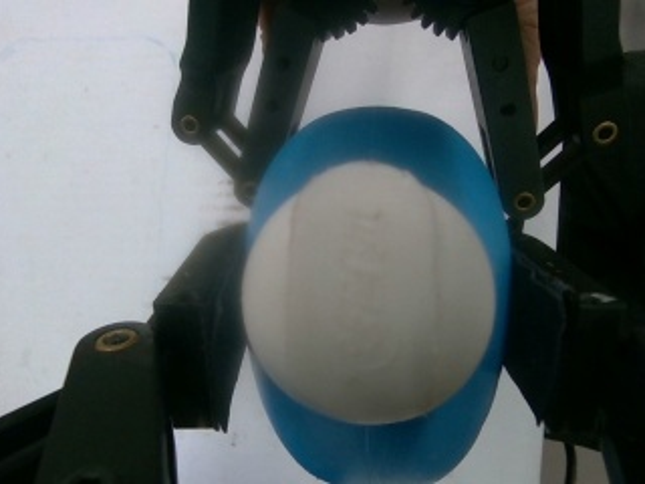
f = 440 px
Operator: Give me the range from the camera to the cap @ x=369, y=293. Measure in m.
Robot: 0.070 m, roughly.
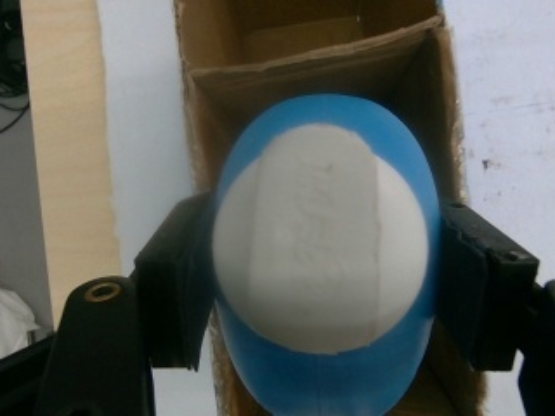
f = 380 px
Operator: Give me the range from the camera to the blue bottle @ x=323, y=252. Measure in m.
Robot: 0.071 m, roughly.
